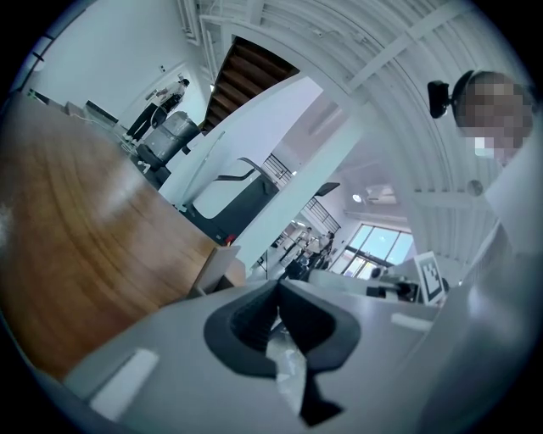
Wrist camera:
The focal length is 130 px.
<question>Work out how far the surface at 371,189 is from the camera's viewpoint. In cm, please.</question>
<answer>534.2cm</answer>
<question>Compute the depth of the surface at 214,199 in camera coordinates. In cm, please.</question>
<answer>128.2cm</answer>
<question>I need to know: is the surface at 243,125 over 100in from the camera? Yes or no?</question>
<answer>no</answer>
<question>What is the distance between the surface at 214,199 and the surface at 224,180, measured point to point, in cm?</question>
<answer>23.2cm</answer>
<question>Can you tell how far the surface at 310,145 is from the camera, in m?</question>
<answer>5.538m</answer>
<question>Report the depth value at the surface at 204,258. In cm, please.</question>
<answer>38.8cm</answer>
